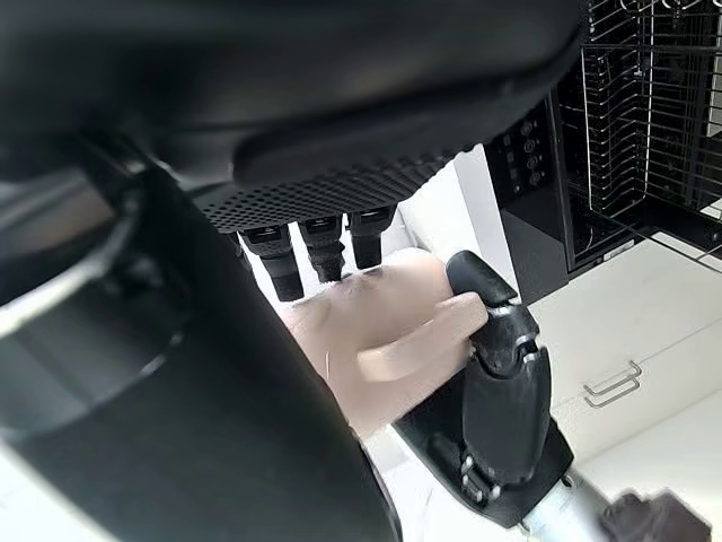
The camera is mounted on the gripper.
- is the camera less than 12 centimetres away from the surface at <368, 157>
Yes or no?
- Yes.
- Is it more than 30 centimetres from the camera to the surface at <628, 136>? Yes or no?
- Yes.
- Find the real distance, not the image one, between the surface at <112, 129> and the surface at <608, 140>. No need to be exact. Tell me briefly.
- Between the surface at <112, 129> and the surface at <608, 140>, the distance is 58 centimetres.
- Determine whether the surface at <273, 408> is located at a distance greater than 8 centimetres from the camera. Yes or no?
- No.
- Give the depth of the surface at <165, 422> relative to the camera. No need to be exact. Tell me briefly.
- The depth of the surface at <165, 422> is 5 centimetres.
